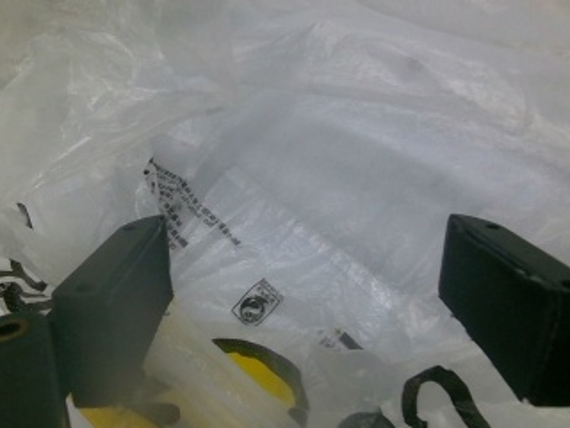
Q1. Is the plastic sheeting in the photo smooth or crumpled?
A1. The plastic sheeting is crumpled.

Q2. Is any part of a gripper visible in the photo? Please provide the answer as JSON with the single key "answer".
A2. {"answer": "yes"}

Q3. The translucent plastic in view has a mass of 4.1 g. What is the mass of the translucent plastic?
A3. 4.1 g

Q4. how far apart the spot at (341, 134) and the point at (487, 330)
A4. Around 0.155 meters.

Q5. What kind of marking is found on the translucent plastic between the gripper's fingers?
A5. Black printed text and symbols

